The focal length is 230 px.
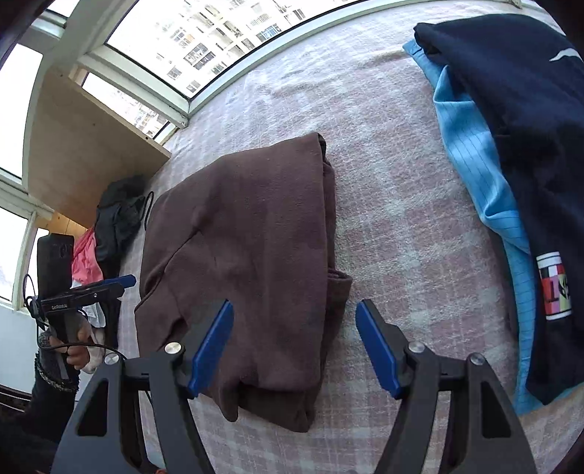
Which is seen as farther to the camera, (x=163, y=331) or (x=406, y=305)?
(x=163, y=331)

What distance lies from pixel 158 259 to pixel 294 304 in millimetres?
177

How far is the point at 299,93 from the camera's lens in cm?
25.5

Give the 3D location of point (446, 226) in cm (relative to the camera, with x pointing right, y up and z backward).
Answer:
(10.2, 0.8, -12.7)

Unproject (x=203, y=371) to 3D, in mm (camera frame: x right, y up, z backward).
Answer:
(-32, -48, -67)

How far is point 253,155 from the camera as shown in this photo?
0.187m

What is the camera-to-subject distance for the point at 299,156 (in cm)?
16.5

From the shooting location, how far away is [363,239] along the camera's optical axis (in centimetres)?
15.8

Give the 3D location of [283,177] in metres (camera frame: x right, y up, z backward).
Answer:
(-0.006, 0.044, -0.164)

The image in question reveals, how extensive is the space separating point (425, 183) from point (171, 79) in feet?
1.792

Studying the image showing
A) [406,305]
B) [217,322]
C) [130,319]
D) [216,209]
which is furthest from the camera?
[130,319]

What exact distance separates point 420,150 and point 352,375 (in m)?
0.173

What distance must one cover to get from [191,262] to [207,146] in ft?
0.750

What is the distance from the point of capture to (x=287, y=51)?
324mm

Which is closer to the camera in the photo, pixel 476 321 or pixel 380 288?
pixel 476 321

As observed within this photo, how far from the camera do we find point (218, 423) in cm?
17.5

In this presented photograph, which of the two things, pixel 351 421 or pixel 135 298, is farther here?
pixel 135 298

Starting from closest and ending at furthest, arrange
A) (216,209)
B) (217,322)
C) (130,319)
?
(217,322), (216,209), (130,319)

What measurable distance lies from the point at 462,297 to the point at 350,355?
0.083m

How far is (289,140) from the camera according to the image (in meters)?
0.179

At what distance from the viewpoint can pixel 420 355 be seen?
0.065 m

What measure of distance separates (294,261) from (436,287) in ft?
0.305

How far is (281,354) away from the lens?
0.128 meters
